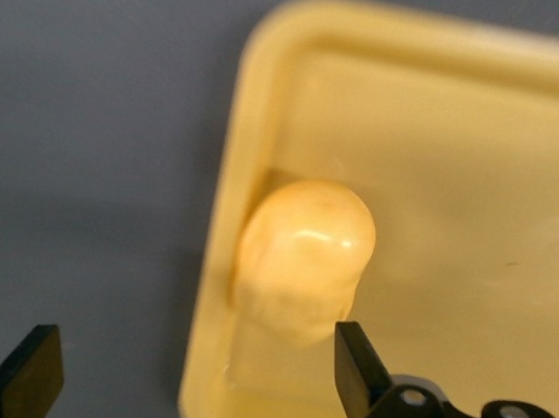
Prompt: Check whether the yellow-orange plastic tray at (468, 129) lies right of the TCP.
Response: Yes

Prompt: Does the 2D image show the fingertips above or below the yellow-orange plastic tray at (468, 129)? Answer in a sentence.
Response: The fingertips appear below the yellow-orange plastic tray at (468, 129) in the 2D image.

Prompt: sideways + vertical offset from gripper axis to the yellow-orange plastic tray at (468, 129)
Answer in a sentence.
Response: The in-plane displacement from the gripper axis to the yellow-orange plastic tray at (468, 129) amounts to 0.136 meters to the right and 0.080 meters up.

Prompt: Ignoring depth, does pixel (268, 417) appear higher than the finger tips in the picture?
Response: No.

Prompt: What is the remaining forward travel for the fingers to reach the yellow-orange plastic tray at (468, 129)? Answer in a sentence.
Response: Counting only the direction the gripper points, the yellow-orange plastic tray at (468, 129) is ahead of the jaw tips by 0.088 meters.

